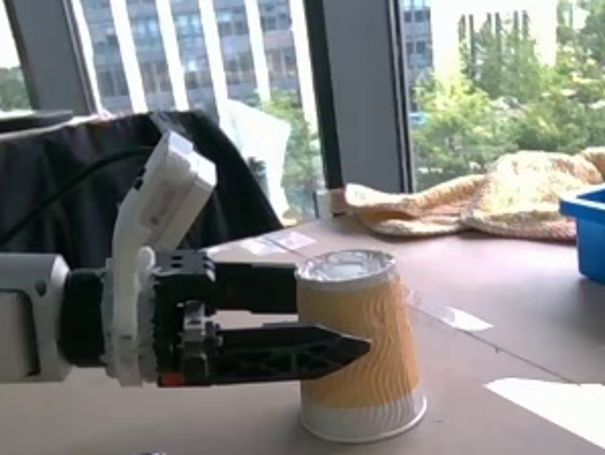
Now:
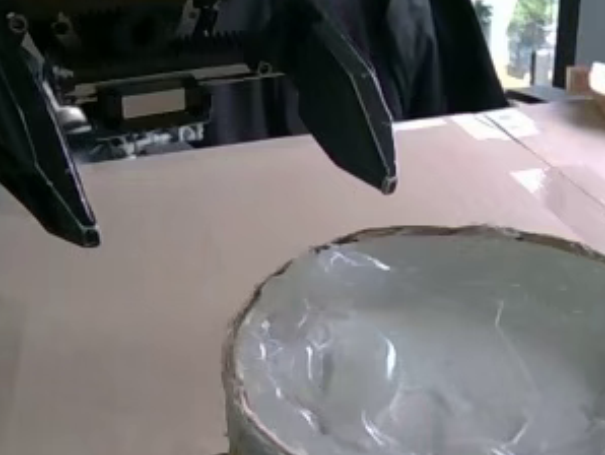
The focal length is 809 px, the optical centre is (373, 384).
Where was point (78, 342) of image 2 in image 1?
out of view
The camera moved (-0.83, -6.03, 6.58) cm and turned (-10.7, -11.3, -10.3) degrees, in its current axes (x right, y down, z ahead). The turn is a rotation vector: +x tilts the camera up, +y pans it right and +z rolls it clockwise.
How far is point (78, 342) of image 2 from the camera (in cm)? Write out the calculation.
Same point in image 1: out of view, so can't triangulate
Depth ≈ 39.9 cm
